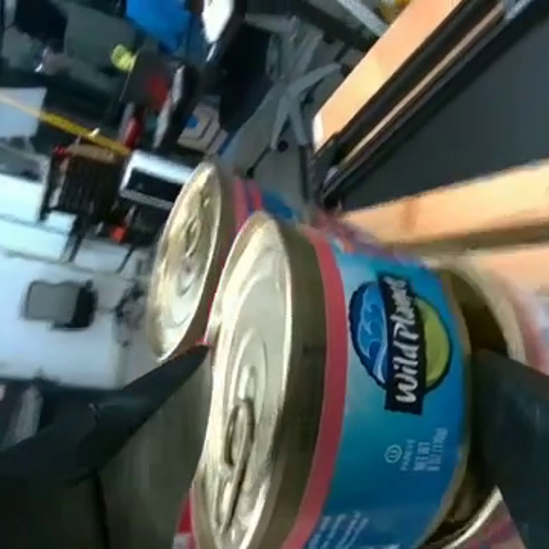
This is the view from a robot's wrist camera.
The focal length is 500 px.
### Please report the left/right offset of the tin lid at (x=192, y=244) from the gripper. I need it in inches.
left: 2.1

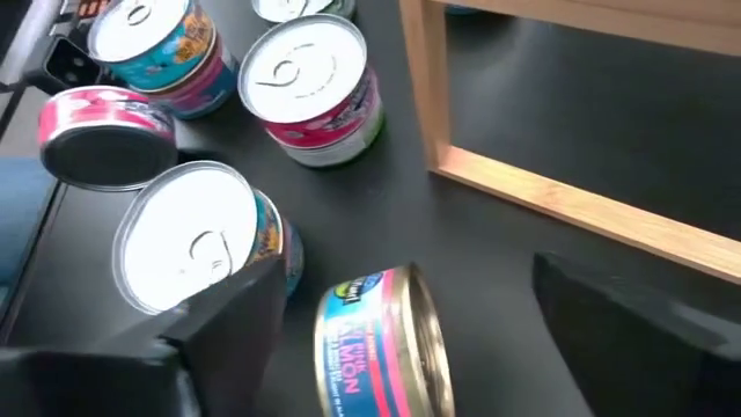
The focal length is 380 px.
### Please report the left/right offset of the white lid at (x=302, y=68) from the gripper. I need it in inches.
left: 2.1

